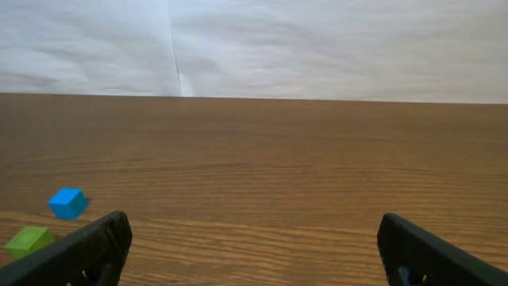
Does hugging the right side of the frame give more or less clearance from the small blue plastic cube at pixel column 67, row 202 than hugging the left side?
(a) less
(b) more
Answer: (b)
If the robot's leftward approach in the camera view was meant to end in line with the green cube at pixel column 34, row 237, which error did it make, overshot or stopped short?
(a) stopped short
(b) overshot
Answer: (a)
